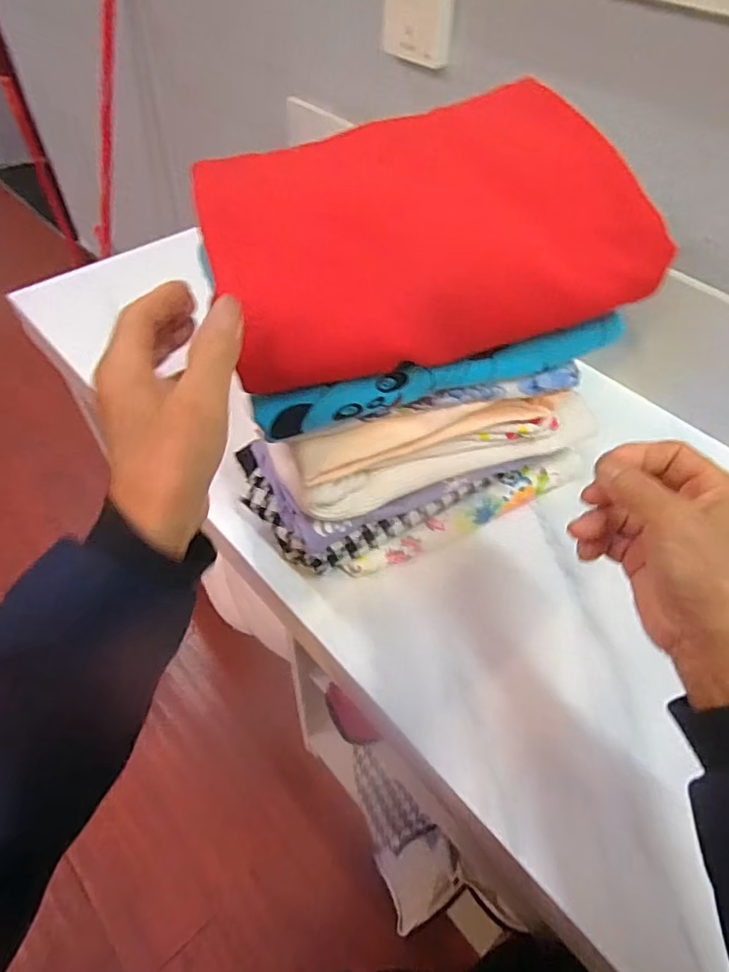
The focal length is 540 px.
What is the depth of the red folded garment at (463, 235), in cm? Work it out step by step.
Edges: (214, 293), (640, 184)
Real span ~ 29.1 cm
Span in the image = sqrt((640 - 214)**2 + (293 - 184)**2) = 440 px
Depth = focal length * real span / span in the image = 540 * 29.1 / 440 = 35.7 cm
